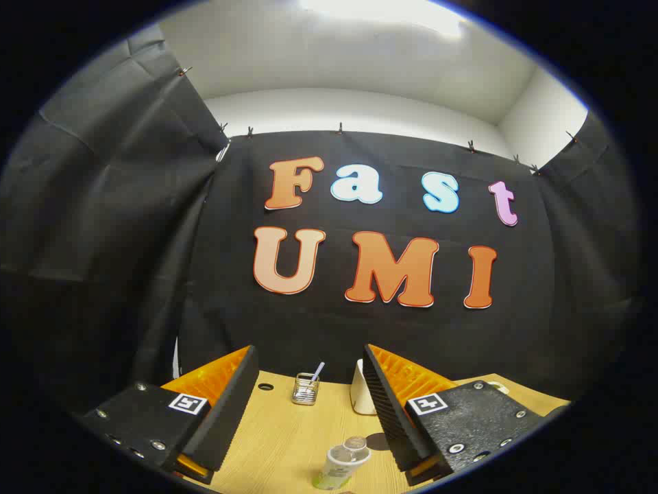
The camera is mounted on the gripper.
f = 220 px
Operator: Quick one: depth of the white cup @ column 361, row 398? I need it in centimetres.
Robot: It's roughly 46.0 cm from the lens.
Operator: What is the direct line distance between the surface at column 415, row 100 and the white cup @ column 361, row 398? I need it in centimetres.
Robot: ~278.8 cm
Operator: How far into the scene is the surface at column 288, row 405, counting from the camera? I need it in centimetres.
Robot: Estimated at 48.7 cm.
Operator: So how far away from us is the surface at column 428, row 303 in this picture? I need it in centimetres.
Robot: Its depth is about 75.8 cm.
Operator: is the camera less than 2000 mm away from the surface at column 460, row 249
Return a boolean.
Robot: True
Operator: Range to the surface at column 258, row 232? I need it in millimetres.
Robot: About 899 mm.
